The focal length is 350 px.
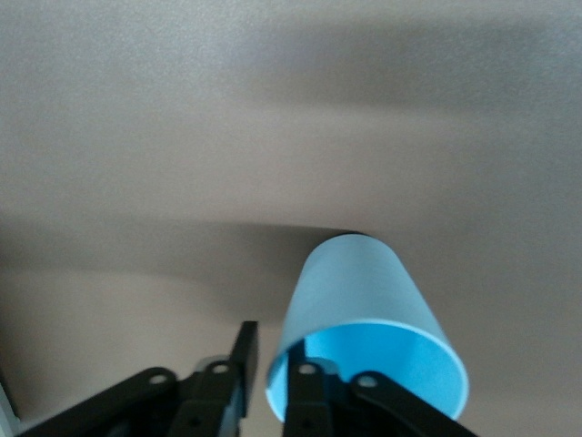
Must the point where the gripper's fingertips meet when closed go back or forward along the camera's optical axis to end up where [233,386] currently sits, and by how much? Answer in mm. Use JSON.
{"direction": "back", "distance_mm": 53}

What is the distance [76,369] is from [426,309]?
0.850 ft

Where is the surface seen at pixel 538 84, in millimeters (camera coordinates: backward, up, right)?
(-157, 62, 110)

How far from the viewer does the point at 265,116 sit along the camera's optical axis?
17.0cm

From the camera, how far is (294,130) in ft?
0.565

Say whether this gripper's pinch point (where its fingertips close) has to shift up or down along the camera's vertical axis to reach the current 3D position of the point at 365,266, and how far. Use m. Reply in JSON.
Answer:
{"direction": "up", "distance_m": 0.043}

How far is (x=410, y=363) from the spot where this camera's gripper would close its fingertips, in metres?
0.067

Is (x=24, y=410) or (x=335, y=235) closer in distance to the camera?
(x=335, y=235)

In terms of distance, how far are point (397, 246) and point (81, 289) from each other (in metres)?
0.200

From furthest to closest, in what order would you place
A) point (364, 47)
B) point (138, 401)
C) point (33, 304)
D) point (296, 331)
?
point (33, 304) > point (364, 47) > point (296, 331) > point (138, 401)

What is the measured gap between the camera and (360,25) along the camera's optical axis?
150 mm

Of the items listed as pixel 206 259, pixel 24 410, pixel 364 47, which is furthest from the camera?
pixel 24 410

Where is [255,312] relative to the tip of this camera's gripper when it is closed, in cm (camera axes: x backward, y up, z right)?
(-6.2, 0.4, -1.4)

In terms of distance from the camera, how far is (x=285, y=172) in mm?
182

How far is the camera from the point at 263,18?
15.1 cm

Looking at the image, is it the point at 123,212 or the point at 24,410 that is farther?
the point at 24,410

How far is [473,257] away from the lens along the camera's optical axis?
0.652 feet

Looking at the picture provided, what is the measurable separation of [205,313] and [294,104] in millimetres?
143

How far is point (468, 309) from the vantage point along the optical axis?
0.707 ft

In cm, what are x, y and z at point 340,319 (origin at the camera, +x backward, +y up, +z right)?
(-12.1, -3.3, 1.6)

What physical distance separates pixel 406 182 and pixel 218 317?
14.4 cm

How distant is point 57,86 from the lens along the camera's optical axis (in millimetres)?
169

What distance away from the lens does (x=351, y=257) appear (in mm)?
166

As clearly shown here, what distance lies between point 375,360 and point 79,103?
197 millimetres

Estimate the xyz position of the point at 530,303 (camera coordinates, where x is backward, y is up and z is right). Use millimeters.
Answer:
(-211, -49, 143)

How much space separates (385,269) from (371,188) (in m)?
0.047

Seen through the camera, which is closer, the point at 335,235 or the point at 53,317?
the point at 335,235
